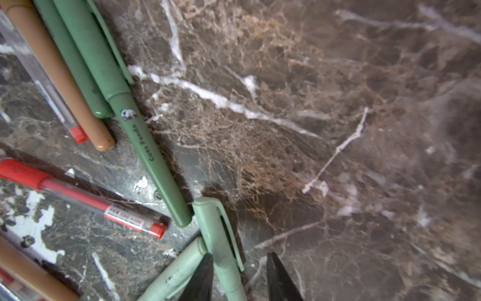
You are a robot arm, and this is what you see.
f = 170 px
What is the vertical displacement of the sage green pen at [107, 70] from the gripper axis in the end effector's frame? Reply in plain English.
In the gripper's own frame, the sage green pen at [107, 70]'s up/down displacement from the approach line is 83 mm up.

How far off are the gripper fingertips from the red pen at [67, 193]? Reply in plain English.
The distance from the fingertips to the red pen at [67, 193] is 120 mm.

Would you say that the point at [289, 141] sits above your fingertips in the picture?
Yes.

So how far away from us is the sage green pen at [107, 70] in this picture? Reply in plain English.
From the lens, the sage green pen at [107, 70] is about 90 mm away.

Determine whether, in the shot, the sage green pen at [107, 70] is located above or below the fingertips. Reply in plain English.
In the shot, the sage green pen at [107, 70] is above the fingertips.

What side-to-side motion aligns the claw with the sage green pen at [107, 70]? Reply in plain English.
The horizontal offset in the image from the tool tip to the sage green pen at [107, 70] is 75 mm to the left.

